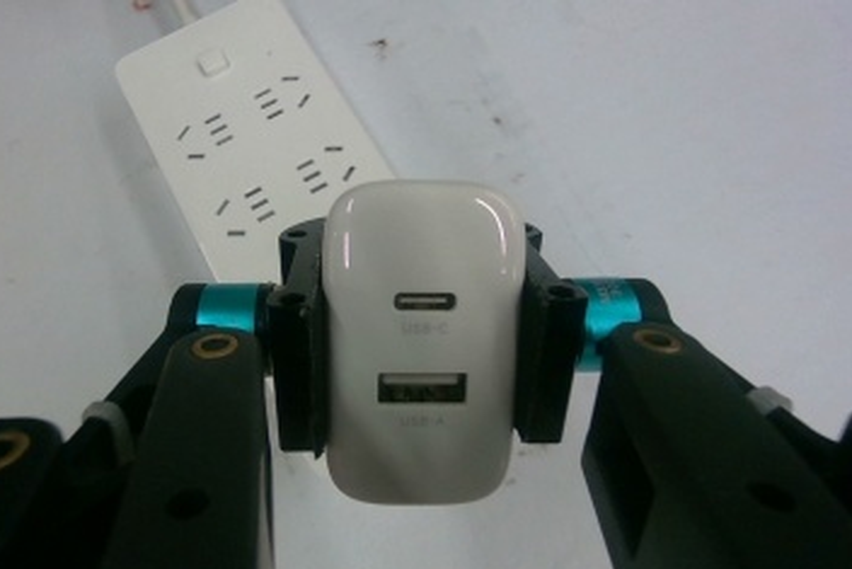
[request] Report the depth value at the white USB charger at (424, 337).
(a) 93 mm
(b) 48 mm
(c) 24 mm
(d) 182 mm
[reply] a
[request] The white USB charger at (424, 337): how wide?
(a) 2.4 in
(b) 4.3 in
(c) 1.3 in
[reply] c
